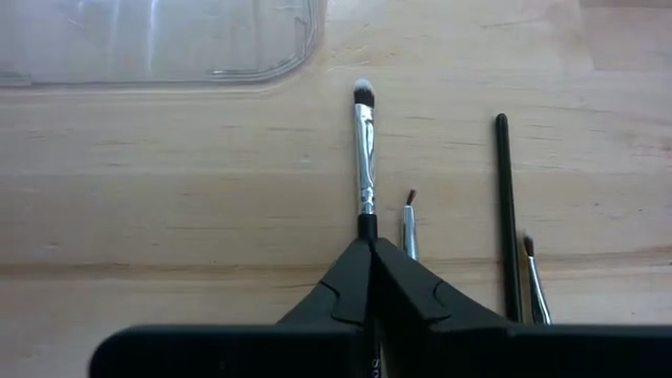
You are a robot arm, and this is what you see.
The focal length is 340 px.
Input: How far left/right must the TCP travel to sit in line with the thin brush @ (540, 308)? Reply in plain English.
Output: Probably 55 mm to the right.
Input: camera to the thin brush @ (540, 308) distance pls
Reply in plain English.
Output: The depth is 109 mm.
